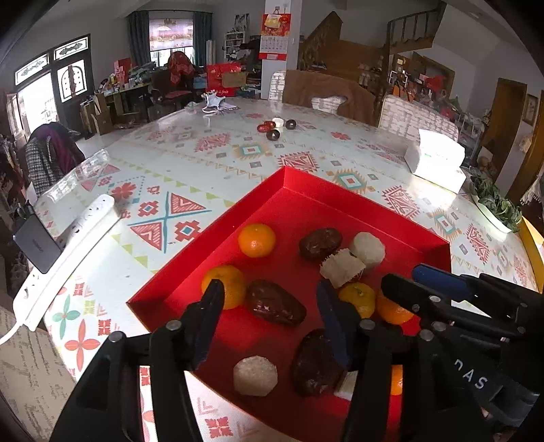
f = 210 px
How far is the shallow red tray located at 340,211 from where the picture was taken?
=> 24.2 cm.
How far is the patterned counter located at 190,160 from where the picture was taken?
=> 32.5 cm.
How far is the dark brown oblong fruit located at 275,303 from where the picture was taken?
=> 13.7 cm.
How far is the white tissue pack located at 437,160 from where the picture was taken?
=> 30.5 cm.
